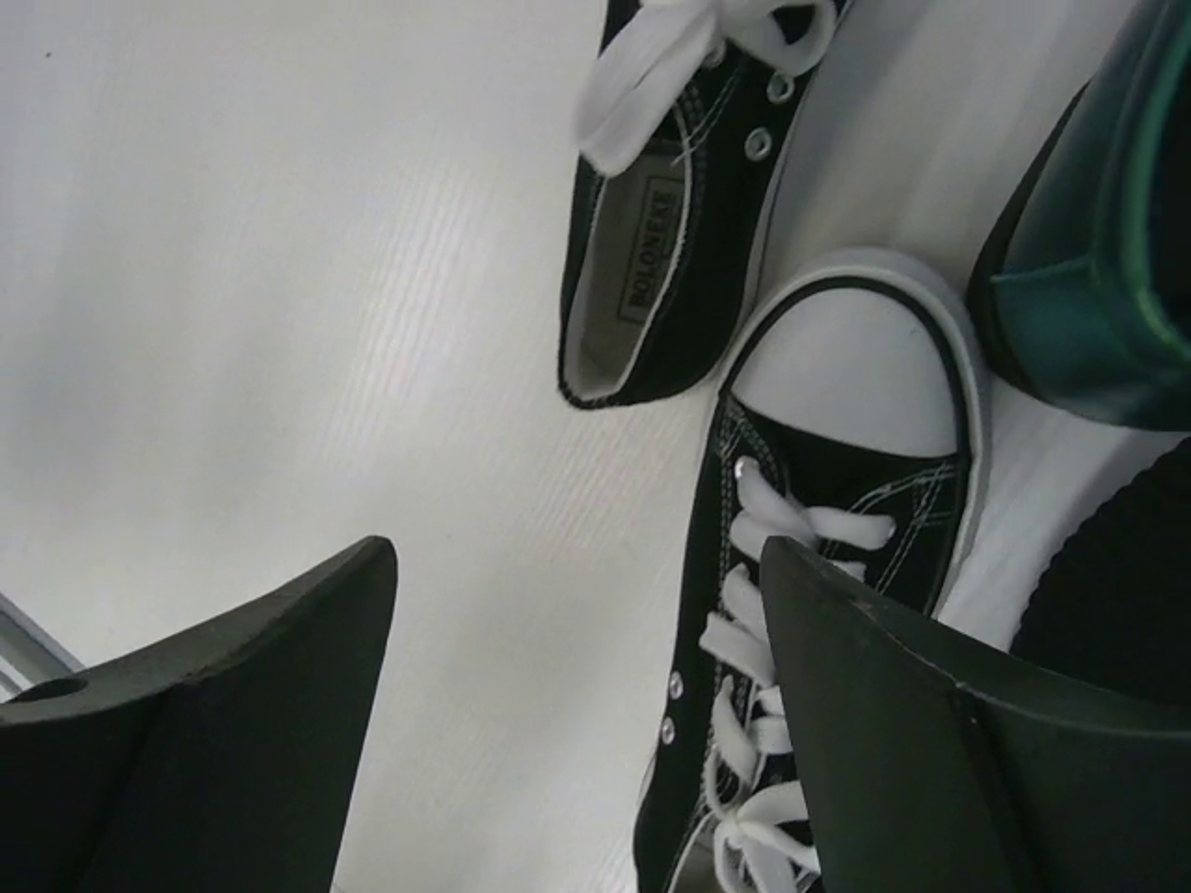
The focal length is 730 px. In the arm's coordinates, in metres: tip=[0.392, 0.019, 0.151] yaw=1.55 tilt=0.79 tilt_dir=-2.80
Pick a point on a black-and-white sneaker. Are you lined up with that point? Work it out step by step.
Black-and-white sneaker: at (849, 426)
Going straight down, the gripper lands at: (701, 457)
Error right in the picture ≈ 0.052 m
Error up in the picture ≈ 0.018 m
Picture right, in the arm's axes = (cos(yaw), sin(yaw)) = (cos(1.55), sin(1.55)) = (0.021, 1.000)
Picture up, in the arm's axes = (-sin(yaw), cos(yaw)) = (-1.000, 0.021)
Move = error right × picture right + error up × picture up = 0.052 × (0.021, 1.000) + 0.018 × (-1.000, 0.021) = (-0.017, 0.052) m
Target = tip + move = (0.392, 0.019) + (-0.017, 0.052) = (0.375, 0.071) m
Length of the move = √((-0.017)² + 0.052²) = 0.055 m
Lined up (within 0.02 m)? 0.055 ≥ 0.02, so no
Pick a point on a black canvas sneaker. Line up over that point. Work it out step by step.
Black canvas sneaker: at (693, 138)
Going straight down, the gripper lands at: (701, 457)
Error right in the picture ≈ 0.010 m
Error up in the picture ≈ 0.094 m
Picture right, in the arm's axes = (cos(yaw), sin(yaw)) = (cos(1.55), sin(1.55)) = (0.021, 1.000)
Picture up, in the arm's axes = (-sin(yaw), cos(yaw)) = (-1.000, 0.021)
Move = error right × picture right + error up × picture up = 0.010 × (0.021, 1.000) + 0.094 × (-1.000, 0.021) = (-0.094, 0.012) m
Target = tip + move = (0.392, 0.019) + (-0.094, 0.012) = (0.298, 0.031) m
Length of the move = √((-0.094)² + 0.012²) = 0.095 m
Lined up before moving (within 0.02 m)? 0.095 ≥ 0.02, so no
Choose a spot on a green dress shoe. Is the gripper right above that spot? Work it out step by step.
Green dress shoe: at (1082, 279)
Going straight down, the gripper lands at: (701, 457)
Error right in the picture ≈ 0.097 m
Error up in the picture ≈ 0.056 m
Picture right, in the arm's axes = (cos(yaw), sin(yaw)) = (cos(1.55), sin(1.55)) = (0.021, 1.000)
Picture up, in the arm's axes = (-sin(yaw), cos(yaw)) = (-1.000, 0.021)
Move = error right × picture right + error up × picture up = 0.097 × (0.021, 1.000) + 0.056 × (-1.000, 0.021) = (-0.054, 0.098) m
Target = tip + move = (0.392, 0.019) + (-0.054, 0.098) = (0.338, 0.117) m
Length of the move = √((-0.054)² + 0.098²) = 0.112 m
Lined up (within 0.02 m)? 0.112 ≥ 0.02, so no
